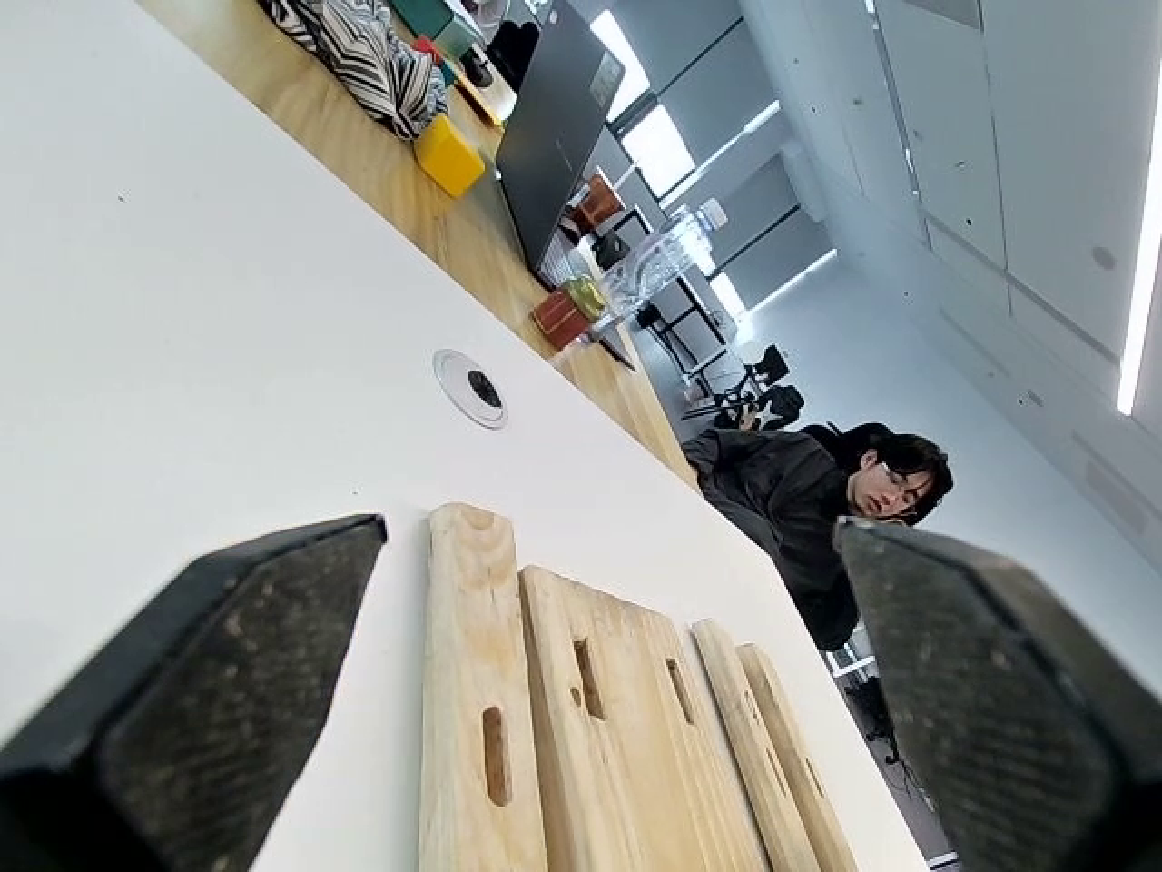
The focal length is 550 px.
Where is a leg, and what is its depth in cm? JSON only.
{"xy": [478, 711], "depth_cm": 18.2}
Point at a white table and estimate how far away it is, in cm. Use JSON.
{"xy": [184, 273], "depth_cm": 21.2}
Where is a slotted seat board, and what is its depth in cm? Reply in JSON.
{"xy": [618, 725], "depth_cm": 24.1}
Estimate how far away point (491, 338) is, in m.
0.425
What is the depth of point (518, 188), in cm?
72.9
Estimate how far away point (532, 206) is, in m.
0.687
